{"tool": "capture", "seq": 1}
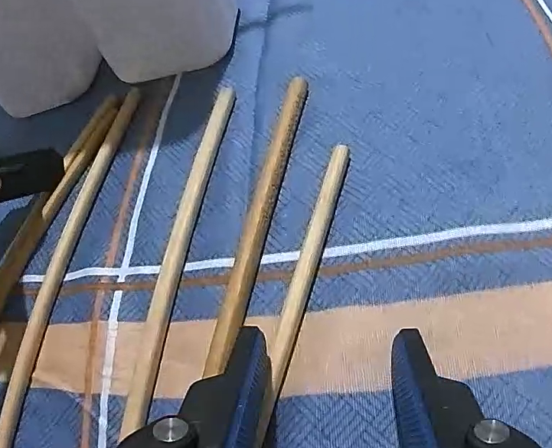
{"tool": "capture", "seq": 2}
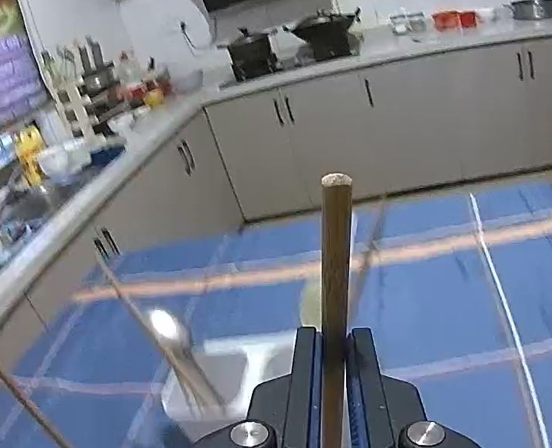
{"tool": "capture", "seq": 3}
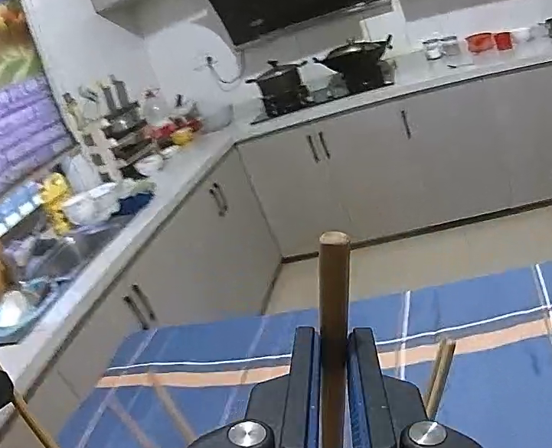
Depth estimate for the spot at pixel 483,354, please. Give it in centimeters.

47.6 centimeters

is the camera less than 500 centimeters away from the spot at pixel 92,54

Yep

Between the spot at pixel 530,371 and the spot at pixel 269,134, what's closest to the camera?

The spot at pixel 530,371

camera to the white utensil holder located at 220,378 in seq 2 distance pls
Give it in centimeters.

41.0 centimeters

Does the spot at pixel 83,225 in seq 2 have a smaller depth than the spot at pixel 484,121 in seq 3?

Yep

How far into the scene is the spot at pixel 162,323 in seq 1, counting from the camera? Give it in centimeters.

14.9 centimeters

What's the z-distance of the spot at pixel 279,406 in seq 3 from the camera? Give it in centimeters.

9.0 centimeters

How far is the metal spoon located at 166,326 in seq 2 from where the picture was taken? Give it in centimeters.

41.6 centimeters

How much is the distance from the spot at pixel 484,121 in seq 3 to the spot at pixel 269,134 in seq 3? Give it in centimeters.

100.1 centimeters

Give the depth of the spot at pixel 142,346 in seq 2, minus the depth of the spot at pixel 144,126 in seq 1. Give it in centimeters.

38.6 centimeters

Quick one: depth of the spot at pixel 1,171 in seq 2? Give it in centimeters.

166.8 centimeters

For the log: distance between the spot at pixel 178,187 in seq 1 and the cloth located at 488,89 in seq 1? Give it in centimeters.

12.9 centimeters

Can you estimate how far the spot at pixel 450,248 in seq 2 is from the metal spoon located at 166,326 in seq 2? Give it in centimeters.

36.8 centimeters

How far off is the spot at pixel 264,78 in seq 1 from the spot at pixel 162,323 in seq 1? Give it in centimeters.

11.5 centimeters

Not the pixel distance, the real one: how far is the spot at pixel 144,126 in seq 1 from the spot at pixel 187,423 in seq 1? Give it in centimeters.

15.7 centimeters

